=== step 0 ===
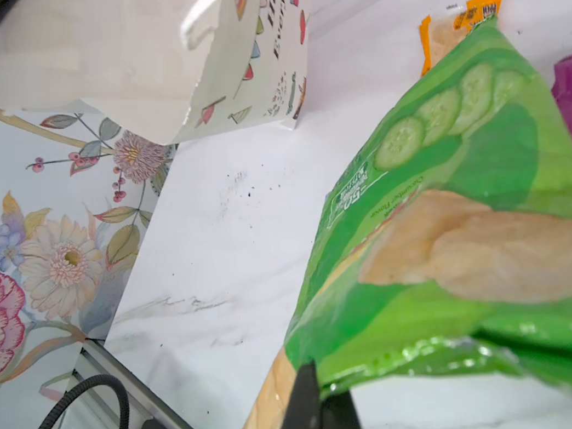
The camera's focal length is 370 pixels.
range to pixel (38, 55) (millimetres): 249
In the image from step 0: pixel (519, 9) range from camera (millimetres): 306
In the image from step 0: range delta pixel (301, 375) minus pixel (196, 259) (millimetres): -414
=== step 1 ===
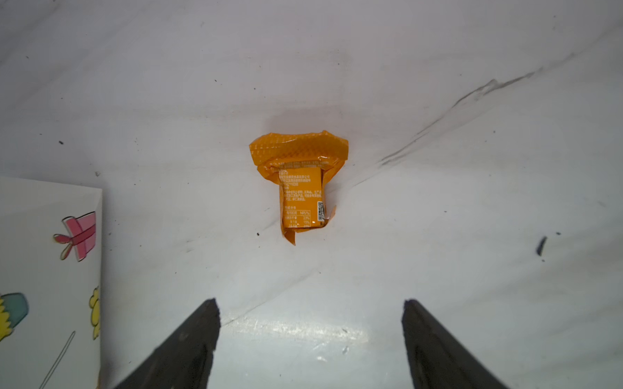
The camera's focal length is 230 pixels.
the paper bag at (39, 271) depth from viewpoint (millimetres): 158
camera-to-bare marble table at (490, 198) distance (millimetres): 170
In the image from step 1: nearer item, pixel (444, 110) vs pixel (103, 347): pixel (444, 110)
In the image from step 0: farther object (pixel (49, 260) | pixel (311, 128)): pixel (49, 260)
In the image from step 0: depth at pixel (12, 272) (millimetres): 547
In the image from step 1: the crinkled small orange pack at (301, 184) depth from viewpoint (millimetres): 169
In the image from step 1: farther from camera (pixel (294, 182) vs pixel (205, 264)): pixel (205, 264)
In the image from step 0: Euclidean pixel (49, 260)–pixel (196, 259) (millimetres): 236
